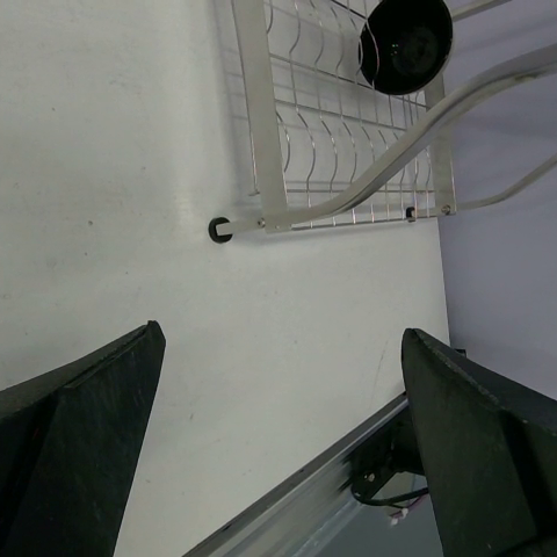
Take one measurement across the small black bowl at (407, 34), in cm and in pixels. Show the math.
Real size ≈ 10.8 cm
Edge pixels: (360, 47), (450, 47)
Size in pixels = 450 − 360 = 90 px
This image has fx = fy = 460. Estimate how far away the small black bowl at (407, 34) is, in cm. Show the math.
Depth = focal length × real size ÷ size in pixels = 460 × 10.8 ÷ 90 = 55.2 cm
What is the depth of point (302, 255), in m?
0.506
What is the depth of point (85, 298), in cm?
32.3
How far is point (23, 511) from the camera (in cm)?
7.6
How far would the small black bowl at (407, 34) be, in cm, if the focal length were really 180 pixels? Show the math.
Depth = focal length × real size ÷ size in pixels = 180 × 10.8 ÷ 90 = 21.6 cm
